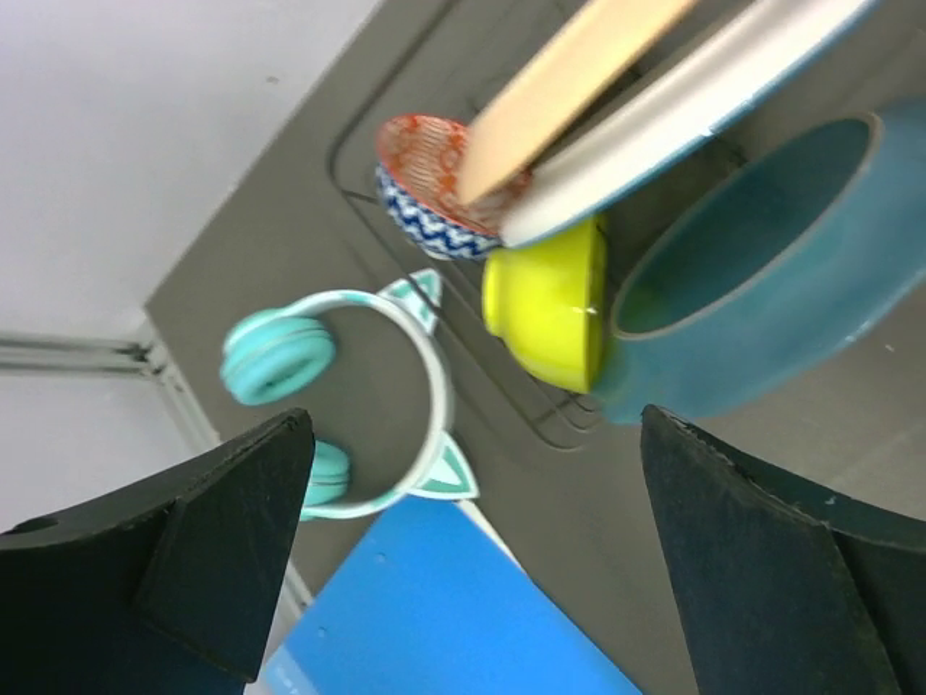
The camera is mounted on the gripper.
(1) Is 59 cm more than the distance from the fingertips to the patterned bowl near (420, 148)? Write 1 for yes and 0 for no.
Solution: 1
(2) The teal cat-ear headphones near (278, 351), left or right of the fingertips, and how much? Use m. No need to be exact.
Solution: 0.15 m to the left
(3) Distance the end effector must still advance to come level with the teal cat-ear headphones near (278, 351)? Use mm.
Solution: about 193 mm
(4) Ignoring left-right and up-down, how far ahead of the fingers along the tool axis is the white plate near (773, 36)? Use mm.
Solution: about 127 mm
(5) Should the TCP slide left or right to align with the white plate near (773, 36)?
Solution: right
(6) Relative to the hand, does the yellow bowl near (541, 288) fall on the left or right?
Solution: right
